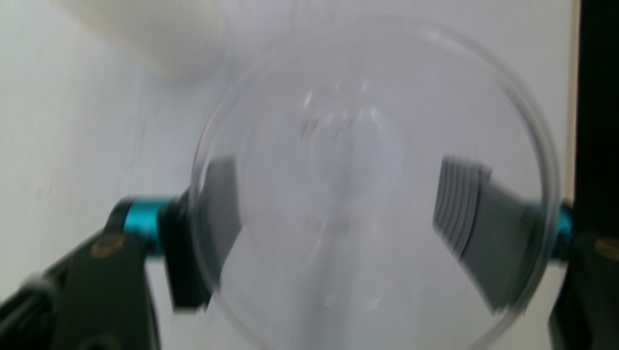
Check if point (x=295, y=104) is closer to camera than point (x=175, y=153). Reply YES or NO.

YES

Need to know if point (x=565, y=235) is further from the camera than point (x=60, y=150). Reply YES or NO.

NO

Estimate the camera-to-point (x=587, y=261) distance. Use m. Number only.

0.063

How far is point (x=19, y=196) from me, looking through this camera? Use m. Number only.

0.237

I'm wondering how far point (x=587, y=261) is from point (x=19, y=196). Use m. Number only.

0.325

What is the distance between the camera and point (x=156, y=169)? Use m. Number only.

0.230

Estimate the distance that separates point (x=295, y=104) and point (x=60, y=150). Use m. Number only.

0.204

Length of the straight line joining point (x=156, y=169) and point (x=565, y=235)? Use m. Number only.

0.232

